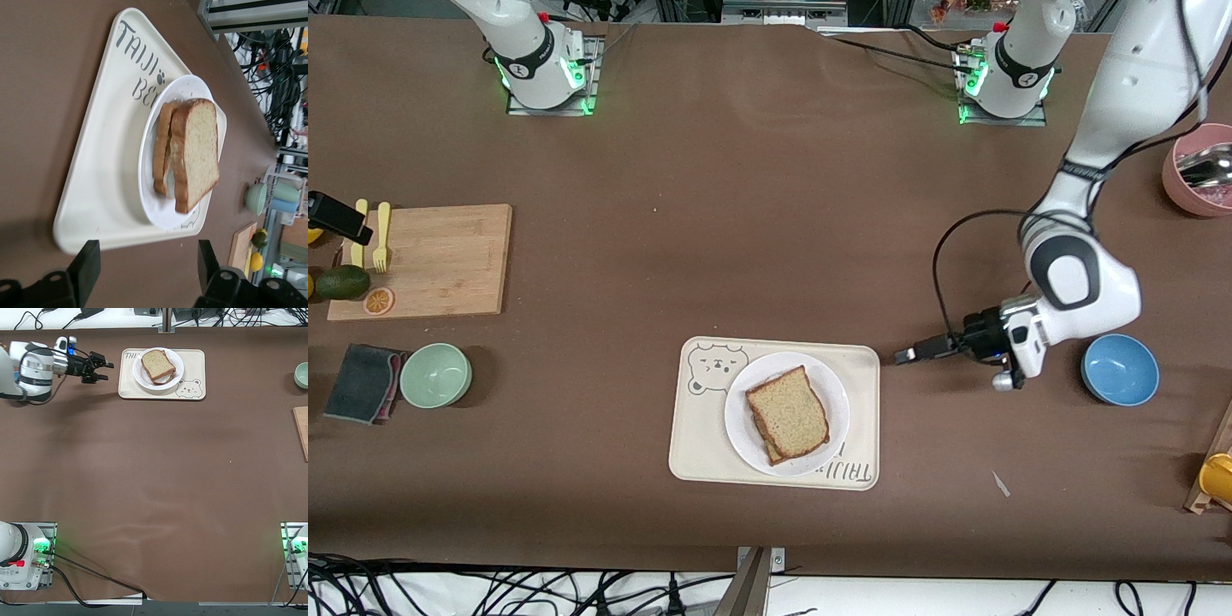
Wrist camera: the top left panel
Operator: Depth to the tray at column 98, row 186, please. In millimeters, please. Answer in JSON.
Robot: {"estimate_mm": 285}
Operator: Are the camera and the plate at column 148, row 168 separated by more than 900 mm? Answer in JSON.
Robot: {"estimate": false}
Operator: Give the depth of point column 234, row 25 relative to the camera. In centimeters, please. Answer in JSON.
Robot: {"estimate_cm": 42}
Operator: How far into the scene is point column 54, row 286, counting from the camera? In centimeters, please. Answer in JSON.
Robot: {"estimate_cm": 11}
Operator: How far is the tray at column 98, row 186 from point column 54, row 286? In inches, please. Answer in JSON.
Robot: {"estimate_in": 7}
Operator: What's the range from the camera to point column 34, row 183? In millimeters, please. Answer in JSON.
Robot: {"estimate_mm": 225}
